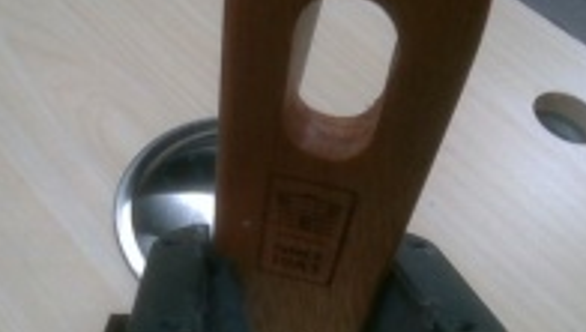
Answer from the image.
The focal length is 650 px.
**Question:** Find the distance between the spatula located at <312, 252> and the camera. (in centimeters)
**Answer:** 8.8

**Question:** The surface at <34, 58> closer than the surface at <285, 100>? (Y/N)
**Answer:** N

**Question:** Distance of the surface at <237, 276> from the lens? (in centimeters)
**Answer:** 9.1

